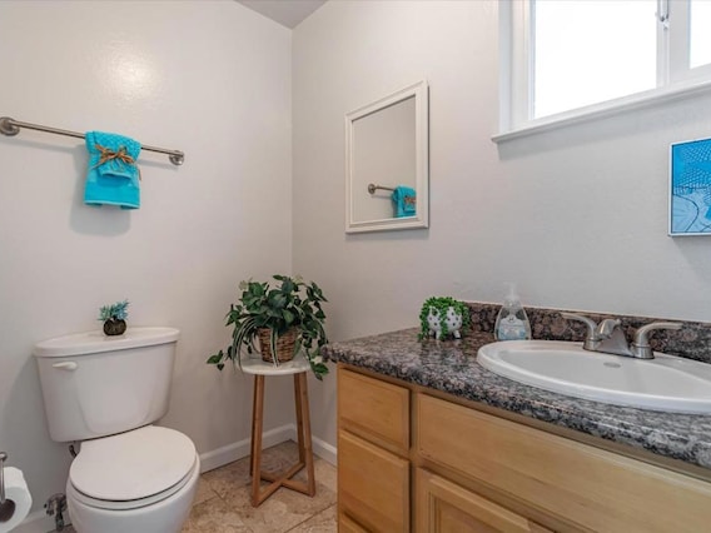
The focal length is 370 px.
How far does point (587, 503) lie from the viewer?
636mm

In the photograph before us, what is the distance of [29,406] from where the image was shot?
142cm

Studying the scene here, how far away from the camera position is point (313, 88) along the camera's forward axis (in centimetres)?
210

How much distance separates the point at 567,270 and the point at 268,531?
1495 millimetres

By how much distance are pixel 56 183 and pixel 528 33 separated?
1875 mm

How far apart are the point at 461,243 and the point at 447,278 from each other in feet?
0.48

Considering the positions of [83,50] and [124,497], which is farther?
[83,50]

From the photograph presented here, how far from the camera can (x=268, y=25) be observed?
2.15 metres

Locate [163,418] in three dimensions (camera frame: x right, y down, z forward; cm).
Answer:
(-93, 73, 177)

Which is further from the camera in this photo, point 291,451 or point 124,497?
point 291,451

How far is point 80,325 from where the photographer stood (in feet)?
5.02

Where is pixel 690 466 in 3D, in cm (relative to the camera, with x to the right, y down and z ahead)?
(48, 29, 55)

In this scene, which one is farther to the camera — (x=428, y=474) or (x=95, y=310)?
(x=95, y=310)

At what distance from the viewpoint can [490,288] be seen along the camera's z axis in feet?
4.40

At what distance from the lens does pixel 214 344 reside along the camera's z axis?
194 centimetres

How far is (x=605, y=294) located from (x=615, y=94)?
60cm

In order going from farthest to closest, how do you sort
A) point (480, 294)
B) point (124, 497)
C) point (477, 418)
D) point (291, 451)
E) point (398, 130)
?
1. point (291, 451)
2. point (398, 130)
3. point (480, 294)
4. point (124, 497)
5. point (477, 418)

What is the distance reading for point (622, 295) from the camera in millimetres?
1065

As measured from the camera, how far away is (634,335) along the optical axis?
100 centimetres

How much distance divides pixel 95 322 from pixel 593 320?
186 centimetres

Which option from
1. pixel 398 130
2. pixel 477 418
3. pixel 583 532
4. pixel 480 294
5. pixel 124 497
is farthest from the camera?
pixel 398 130

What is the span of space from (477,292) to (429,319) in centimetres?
26

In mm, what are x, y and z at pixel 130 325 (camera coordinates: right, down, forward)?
(-1024, 271, 1661)
